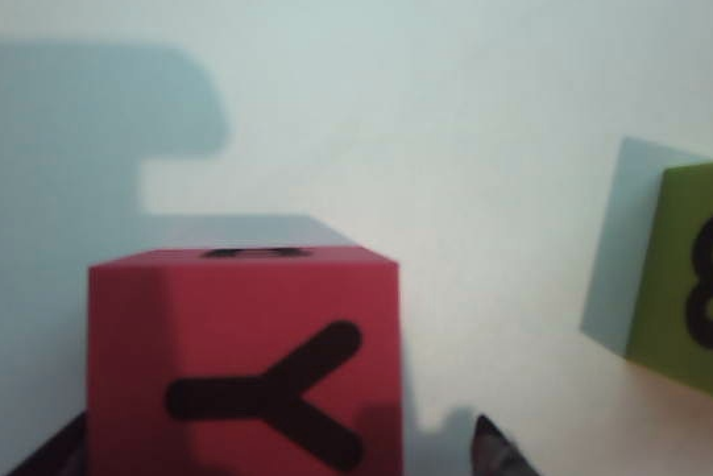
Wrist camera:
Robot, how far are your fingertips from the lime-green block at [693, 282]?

9.9 cm.

